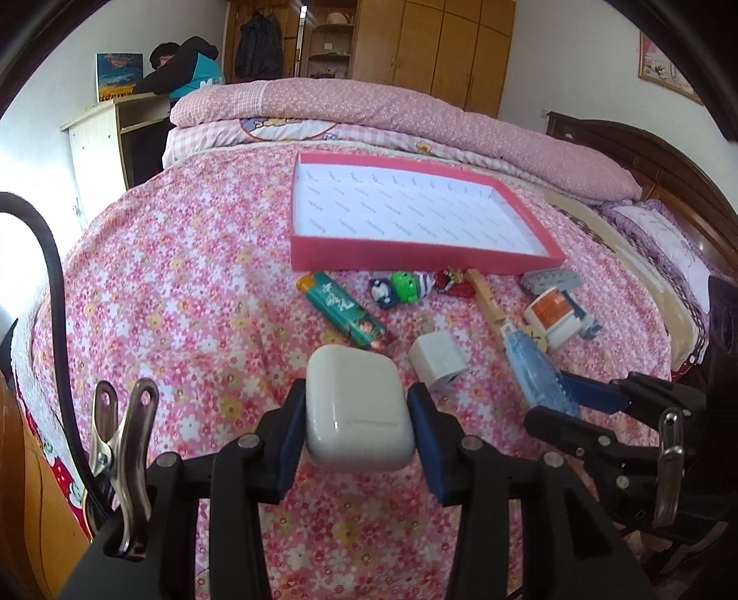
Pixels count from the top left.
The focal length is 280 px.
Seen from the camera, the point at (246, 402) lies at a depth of 0.141 meters.
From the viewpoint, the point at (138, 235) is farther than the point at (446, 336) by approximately 0.043 meters.
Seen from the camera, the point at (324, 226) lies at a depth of 0.244 meters.
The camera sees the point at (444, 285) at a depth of 0.207 meters.
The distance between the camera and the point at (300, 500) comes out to 0.117 meters.
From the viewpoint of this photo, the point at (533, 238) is 0.286 meters away.
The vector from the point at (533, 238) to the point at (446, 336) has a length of 0.228 meters.
